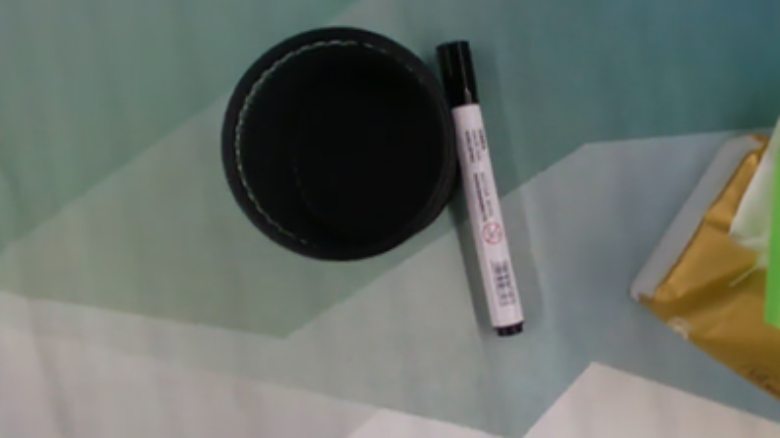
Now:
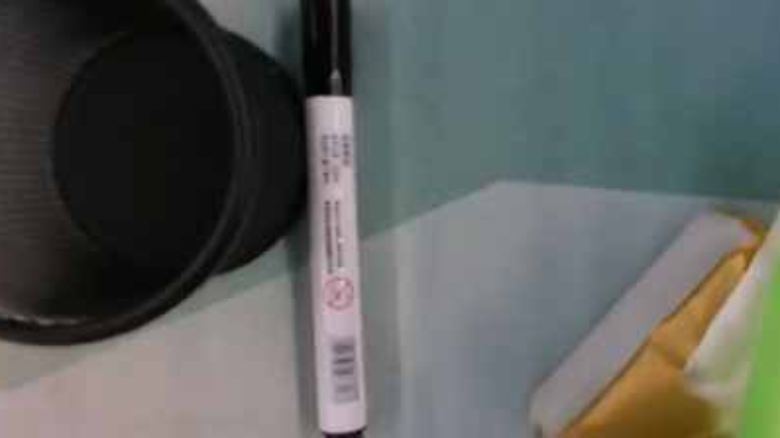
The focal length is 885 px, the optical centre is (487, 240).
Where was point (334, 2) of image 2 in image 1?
[459, 45]
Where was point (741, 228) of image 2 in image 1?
[752, 140]
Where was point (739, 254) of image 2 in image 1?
[752, 154]
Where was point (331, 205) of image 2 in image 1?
[478, 176]
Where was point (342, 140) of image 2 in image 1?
[478, 133]
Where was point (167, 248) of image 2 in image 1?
[374, 223]
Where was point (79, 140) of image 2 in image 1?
[308, 161]
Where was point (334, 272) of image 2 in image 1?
[487, 219]
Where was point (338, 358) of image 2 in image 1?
[499, 276]
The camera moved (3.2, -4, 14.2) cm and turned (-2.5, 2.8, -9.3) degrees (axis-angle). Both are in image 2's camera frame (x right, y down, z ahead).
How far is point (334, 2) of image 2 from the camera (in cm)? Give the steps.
Match in image 1: (459, 45)
Lens distortion: small
Without the rotation = (459, 45) rotated by (2.5, -2.8, 9.3) degrees = (451, -2)
Disparity in x = 451 - 334 = 117 px
Pixels from centre = 451 - 487 = -36 px
Depth = (focal length * move right - pixels from centre * move ahead) / disparity = (885 * 3.2 - (-36) * 14.2) / 117 = (2832 - (-511.2)) / 117 = 3343.2 / 117 = 28.6 cm
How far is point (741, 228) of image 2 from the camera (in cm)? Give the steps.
Match in image 1: (752, 140)
Lens distortion: small
Without the rotation = (752, 140) rotated by (2.5, -2.8, 9.3) degrees = (722, 143)
Disparity in y = 143 - 228 = -85 px
Pixels from centre = 143 - 240 = -97 px
Depth = (focal length * move down - pixels from centre * move ahead) / disparity = (885 * (-4) - (-97) * 14.2) / (-85) = (-3540 - (-1377.4)) / (-85) = -2162.6 / (-85) = 25.4 cm
